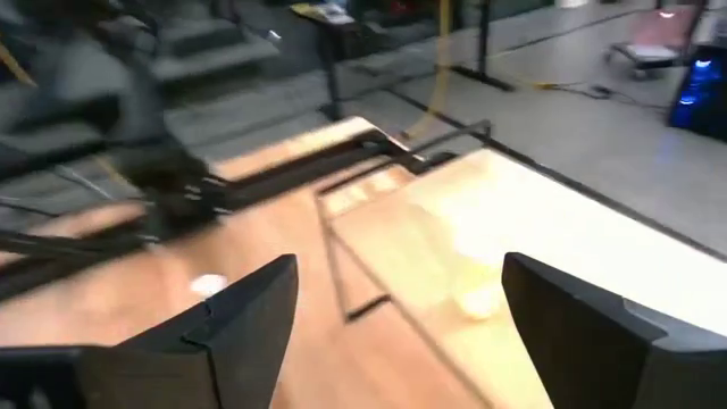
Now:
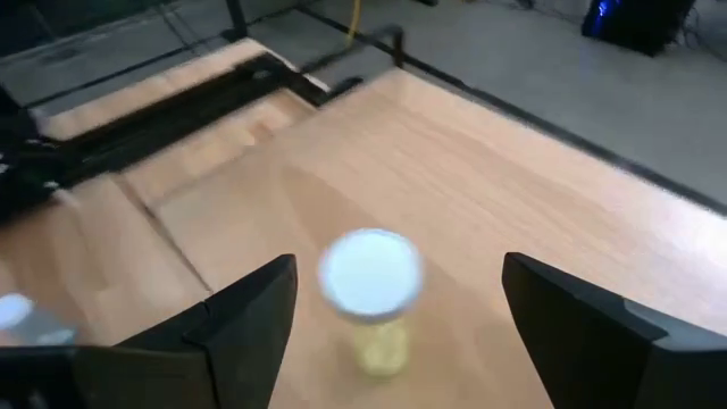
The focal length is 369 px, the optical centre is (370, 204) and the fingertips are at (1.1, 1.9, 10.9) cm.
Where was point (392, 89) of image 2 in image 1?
[480, 162]
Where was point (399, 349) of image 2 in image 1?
[489, 301]
